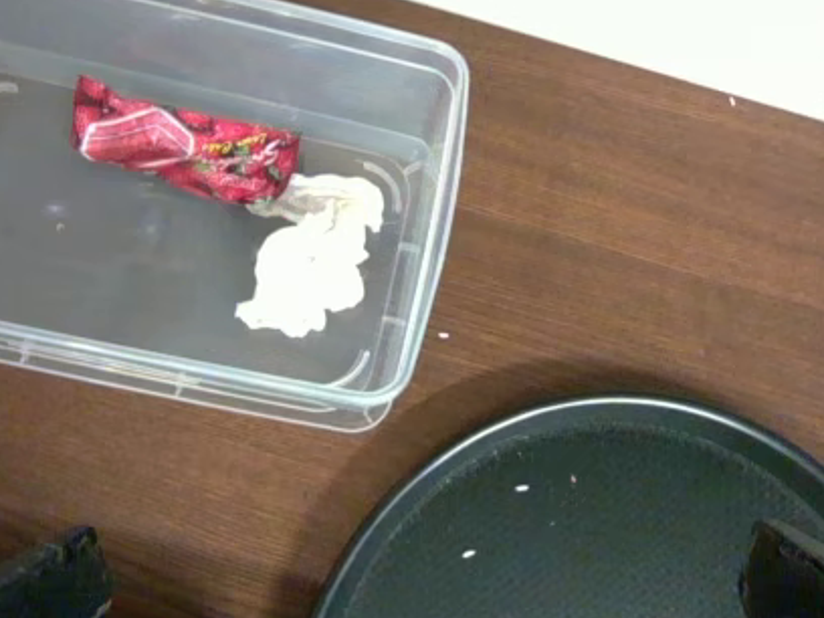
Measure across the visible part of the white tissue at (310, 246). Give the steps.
Actual span ≈ 9.3 cm
Edges: (300, 335), (319, 177)
Apparent span = sqrt((319 - 300)^2 + (335 - 177)^2) = 159 px
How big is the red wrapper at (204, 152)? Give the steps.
Actual span ≈ 13.2 cm
Edges: (74, 117), (289, 175)
Apparent span = sqrt((289 - 74)^2 + (175 - 117)^2) = 223 px
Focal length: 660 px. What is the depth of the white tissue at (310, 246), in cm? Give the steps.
Depth = focal length * actual span / apparent span = 660 * 9.3 / 159 = 38.6 cm
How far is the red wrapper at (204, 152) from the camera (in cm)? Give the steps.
Depth = focal length * actual span / apparent span = 660 * 13.2 / 223 = 39.1 cm
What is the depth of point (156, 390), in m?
0.36
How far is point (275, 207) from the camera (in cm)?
37.8
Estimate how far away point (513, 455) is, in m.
0.37
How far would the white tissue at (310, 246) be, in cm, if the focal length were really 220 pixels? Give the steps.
Depth = focal length * actual span / apparent span = 220 * 9.3 / 159 = 12.9 cm
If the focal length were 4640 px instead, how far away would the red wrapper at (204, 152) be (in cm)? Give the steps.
Depth = focal length * actual span / apparent span = 4640 * 13.2 / 223 = 274.7 cm
